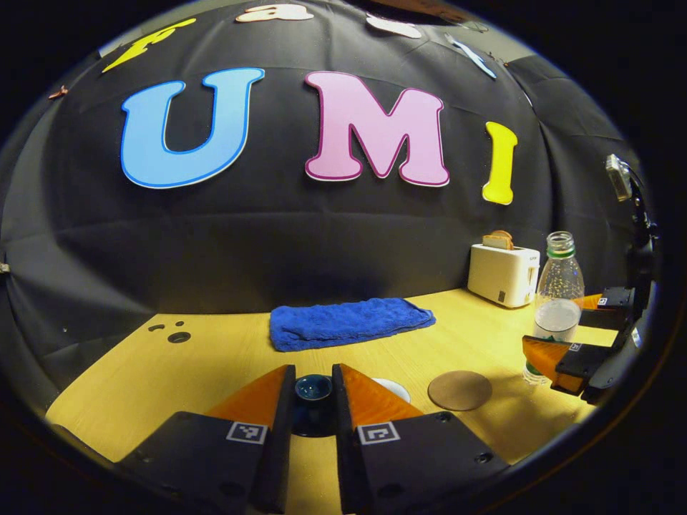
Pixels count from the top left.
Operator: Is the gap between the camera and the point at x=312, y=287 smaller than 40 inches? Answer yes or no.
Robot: Yes.
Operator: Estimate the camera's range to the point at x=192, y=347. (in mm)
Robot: 330 millimeters.
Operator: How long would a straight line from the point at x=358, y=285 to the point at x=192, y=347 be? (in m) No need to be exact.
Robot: 0.39 meters.
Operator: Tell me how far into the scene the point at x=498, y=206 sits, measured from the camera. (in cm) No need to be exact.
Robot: 55 centimeters.
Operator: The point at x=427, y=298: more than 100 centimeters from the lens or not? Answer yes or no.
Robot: No.
